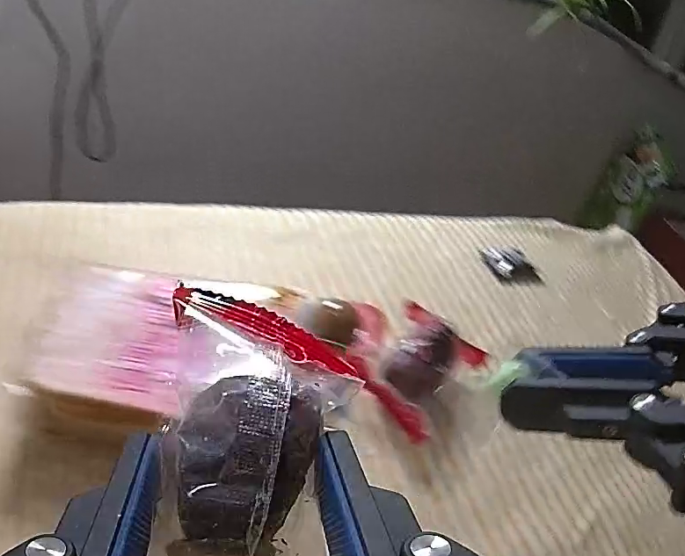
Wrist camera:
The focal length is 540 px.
Of the two, the green candy at (508, 372) and the small dark wrapper at (513, 263), the farther is the small dark wrapper.
Looking through the camera, the pink packet at (108, 357) is about 193mm away.
As far as I can tell, the spot at (309, 90) is 652mm from the camera.
The range from the camera to the spot at (398, 415) is 255mm.
Comparing how far the brown round snack at (332, 318) and the spot at (606, 298) are from the camera, the farther is the spot at (606, 298).
In this image, the depth of the dark snack at (240, 472) is roughly 110mm.
